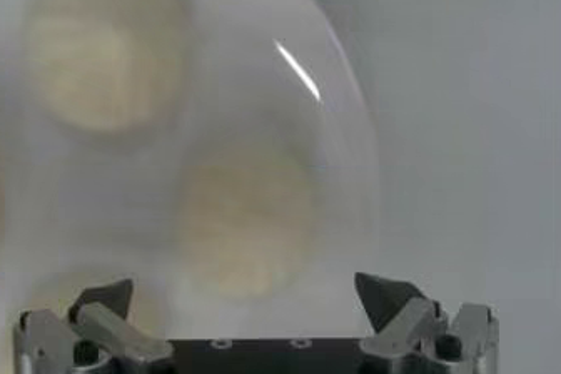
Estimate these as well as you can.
(1) The baozi less wide than 0.1 metres?
Solution: Yes.
